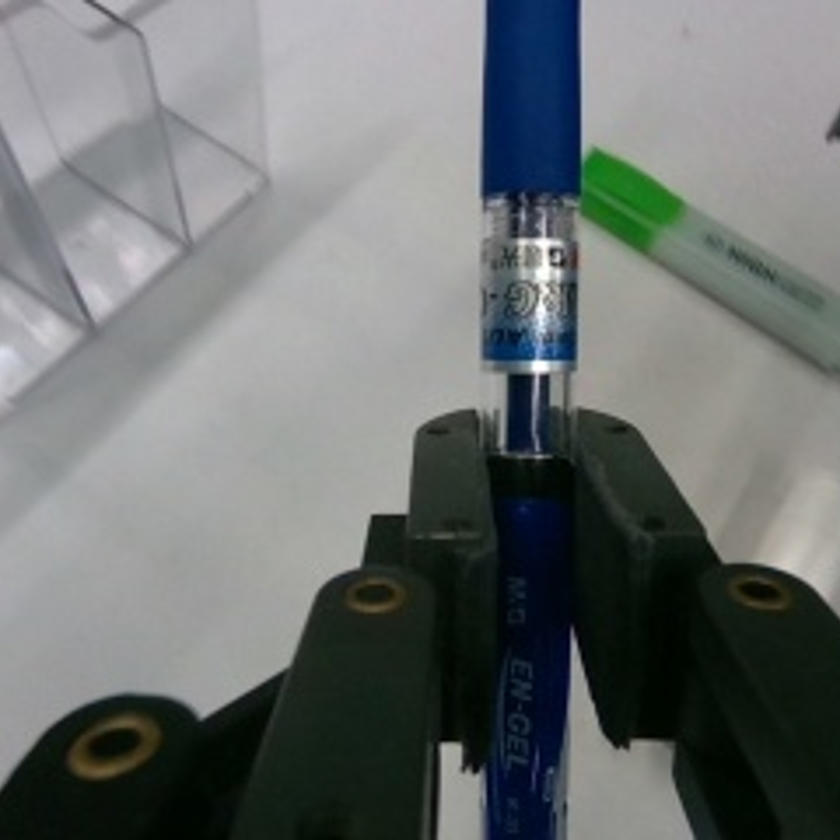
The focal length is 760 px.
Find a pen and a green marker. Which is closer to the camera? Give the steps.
Pen: pixel (533, 92), depth ≈ 8.6 cm
Green marker: pixel (754, 285), depth ≈ 26.0 cm
Depths: 8.6 < 26.0
Answer: pen
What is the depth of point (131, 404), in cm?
22.0
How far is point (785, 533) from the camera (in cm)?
21.1
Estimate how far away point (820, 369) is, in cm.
26.5
